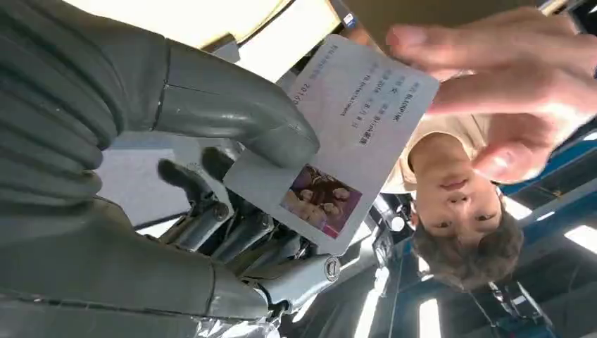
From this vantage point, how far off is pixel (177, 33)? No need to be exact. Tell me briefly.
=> Somewhere near 36 centimetres.
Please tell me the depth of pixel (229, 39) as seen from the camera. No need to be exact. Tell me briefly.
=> 41 centimetres.
